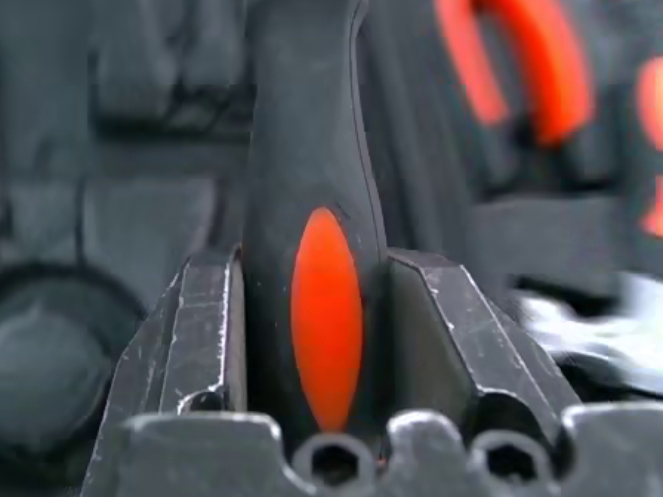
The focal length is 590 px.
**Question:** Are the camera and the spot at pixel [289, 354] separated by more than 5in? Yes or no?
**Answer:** no

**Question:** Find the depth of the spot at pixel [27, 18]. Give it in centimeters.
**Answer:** approx. 16.6cm

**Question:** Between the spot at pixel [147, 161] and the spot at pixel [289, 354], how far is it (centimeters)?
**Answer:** approx. 9.7cm

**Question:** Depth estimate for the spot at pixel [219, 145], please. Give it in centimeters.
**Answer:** approx. 16.8cm

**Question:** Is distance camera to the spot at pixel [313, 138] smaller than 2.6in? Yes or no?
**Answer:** no

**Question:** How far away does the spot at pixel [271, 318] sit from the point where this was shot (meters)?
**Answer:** approx. 0.081m

